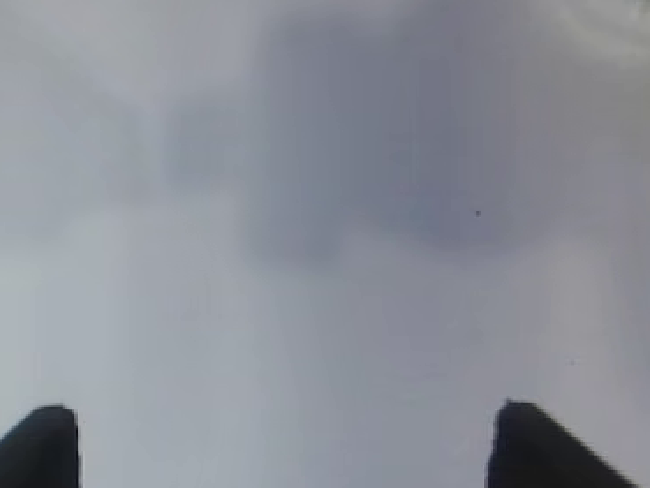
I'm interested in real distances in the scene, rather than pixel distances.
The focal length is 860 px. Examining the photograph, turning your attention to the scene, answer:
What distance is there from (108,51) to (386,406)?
4.82 inches

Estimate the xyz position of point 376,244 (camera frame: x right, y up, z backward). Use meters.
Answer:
(0.014, 0.000, -0.240)

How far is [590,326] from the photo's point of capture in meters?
0.25

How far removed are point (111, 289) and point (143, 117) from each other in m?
0.05

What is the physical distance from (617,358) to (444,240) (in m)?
0.06

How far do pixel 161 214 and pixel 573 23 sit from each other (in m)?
0.12

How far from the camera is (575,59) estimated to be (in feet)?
0.80

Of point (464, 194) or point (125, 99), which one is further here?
point (464, 194)

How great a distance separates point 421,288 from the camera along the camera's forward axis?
24.3cm

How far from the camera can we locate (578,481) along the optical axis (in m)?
0.10

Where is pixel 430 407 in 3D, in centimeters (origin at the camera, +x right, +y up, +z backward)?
(3.0, -4.6, -24.8)

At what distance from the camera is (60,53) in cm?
21.8

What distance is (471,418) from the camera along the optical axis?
250mm

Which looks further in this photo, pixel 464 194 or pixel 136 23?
pixel 464 194

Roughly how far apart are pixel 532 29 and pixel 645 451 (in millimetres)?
126

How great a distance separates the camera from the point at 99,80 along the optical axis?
221 millimetres

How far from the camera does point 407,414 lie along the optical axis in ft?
0.81

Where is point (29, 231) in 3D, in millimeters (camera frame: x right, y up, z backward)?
(-77, 3, -222)

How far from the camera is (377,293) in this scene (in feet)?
0.79

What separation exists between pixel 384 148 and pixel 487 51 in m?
0.04
